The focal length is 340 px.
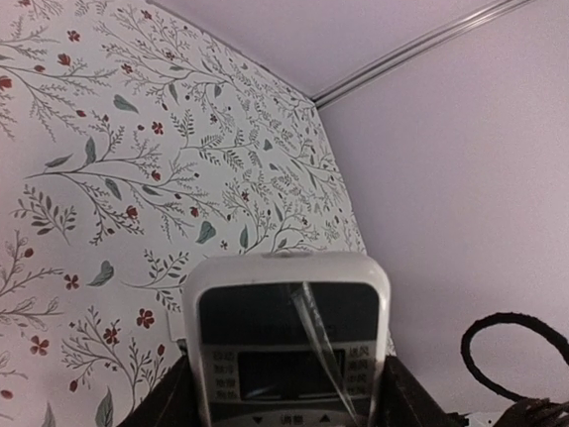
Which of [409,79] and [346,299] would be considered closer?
[346,299]

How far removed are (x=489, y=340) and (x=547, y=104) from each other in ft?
1.723

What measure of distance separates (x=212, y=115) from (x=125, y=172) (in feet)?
0.593

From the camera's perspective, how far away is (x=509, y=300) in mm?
584

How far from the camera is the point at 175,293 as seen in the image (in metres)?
0.288

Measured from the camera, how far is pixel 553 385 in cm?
49.9

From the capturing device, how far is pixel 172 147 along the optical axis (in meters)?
0.352

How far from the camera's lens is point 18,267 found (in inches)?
7.06

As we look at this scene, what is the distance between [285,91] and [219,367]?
67.0 cm

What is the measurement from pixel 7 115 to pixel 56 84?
6.3cm

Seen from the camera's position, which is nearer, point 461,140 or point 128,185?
point 128,185

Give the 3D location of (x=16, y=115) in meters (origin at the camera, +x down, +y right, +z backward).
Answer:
(-0.077, -0.217, -0.206)

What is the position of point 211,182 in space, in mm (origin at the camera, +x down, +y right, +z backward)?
(-35, -85, -386)

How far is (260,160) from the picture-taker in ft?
1.613

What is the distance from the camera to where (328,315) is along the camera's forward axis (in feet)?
0.265

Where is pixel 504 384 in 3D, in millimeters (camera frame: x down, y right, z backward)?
(379, 477, -568)

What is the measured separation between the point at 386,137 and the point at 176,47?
0.523 meters

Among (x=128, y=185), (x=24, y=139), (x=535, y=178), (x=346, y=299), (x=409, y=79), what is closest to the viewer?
(x=346, y=299)

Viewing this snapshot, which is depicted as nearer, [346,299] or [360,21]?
[346,299]

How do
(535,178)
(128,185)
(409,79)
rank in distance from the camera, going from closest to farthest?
(128,185) < (535,178) < (409,79)

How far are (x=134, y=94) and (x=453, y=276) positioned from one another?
67.2cm

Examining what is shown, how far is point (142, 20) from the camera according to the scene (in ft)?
1.228

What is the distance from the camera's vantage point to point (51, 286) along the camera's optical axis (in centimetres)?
19.6
